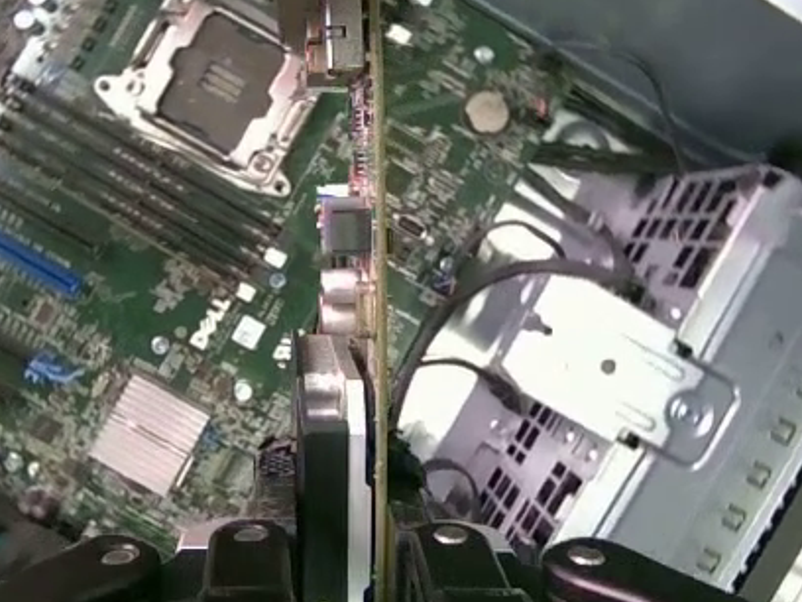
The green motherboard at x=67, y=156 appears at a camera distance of 358mm.
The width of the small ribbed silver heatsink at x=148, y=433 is 42mm.
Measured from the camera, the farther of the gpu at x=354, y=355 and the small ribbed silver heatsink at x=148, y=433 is the small ribbed silver heatsink.
